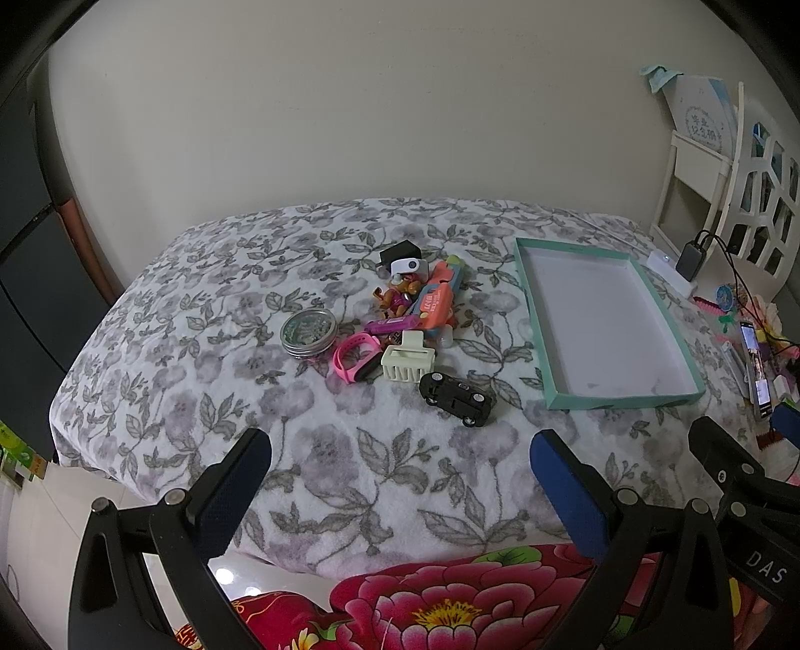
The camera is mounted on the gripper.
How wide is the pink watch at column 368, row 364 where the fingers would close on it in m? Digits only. 0.062
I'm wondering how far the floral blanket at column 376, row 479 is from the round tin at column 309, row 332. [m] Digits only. 0.185
